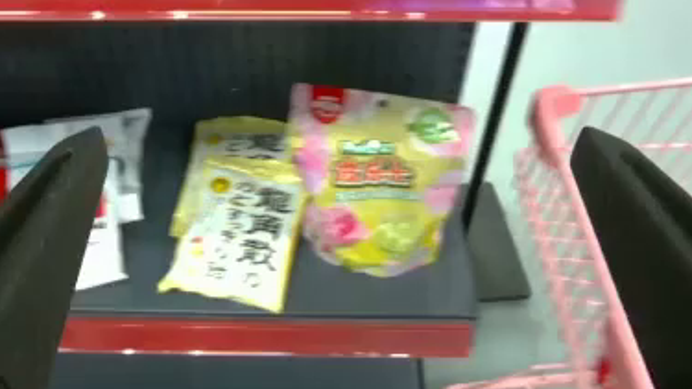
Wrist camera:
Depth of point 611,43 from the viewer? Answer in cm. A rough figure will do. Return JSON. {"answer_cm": 184}
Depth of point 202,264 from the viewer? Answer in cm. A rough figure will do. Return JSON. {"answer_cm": 63}
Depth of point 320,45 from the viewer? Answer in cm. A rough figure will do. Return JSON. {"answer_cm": 71}
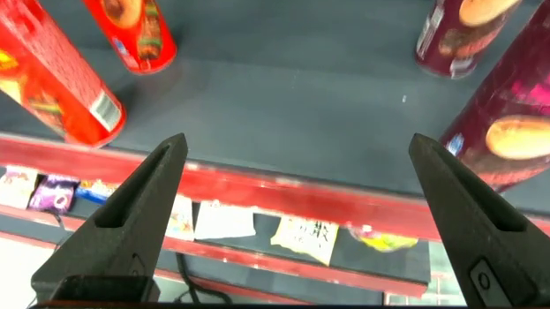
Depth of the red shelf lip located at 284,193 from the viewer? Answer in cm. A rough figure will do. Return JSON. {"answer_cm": 27}
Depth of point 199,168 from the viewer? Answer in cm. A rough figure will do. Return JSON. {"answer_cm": 28}
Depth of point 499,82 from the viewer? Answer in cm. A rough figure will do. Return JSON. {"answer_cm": 17}
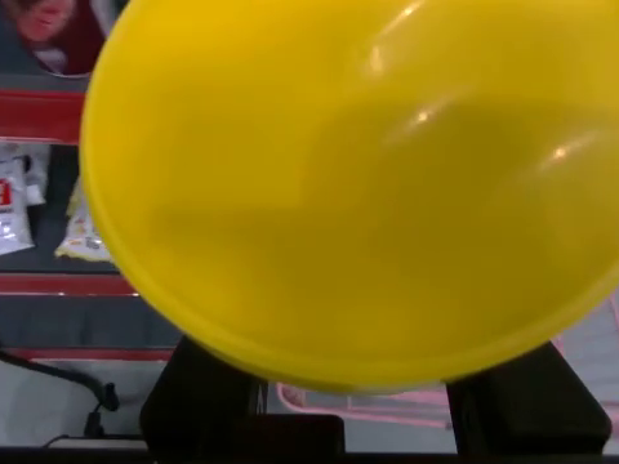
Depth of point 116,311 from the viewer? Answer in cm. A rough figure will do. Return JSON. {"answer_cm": 103}
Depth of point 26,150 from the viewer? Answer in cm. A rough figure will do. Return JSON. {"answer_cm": 71}
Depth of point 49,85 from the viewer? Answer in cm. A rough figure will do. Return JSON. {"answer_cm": 30}
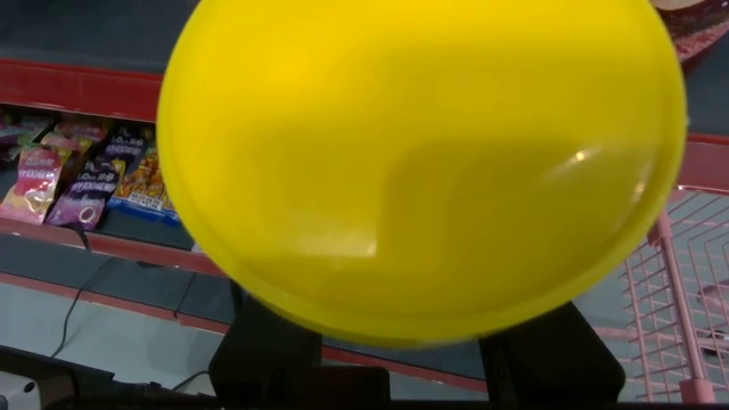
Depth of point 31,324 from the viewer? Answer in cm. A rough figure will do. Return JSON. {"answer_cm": 114}
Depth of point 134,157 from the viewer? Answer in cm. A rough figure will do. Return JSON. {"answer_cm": 77}
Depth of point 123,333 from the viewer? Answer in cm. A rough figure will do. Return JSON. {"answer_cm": 110}
